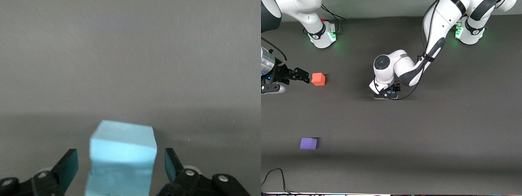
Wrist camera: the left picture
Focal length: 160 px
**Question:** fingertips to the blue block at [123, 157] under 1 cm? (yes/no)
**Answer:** No.

